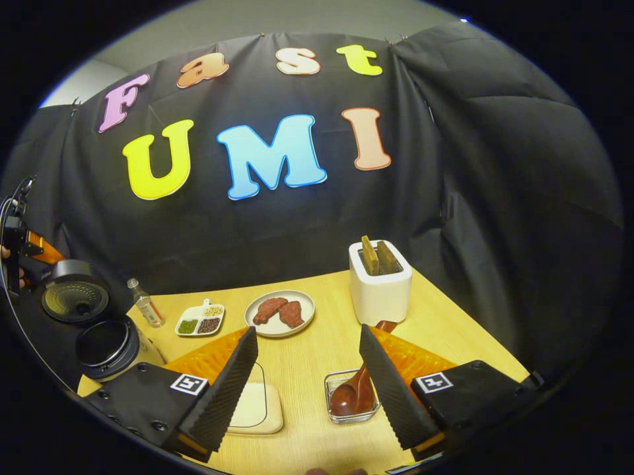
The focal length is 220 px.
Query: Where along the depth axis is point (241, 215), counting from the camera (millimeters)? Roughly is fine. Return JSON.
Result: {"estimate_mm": 702}
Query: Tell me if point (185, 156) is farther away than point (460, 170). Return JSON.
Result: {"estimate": false}
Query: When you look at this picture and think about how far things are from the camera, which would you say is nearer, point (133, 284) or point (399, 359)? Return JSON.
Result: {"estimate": "point (399, 359)"}
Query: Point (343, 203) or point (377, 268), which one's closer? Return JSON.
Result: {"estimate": "point (377, 268)"}
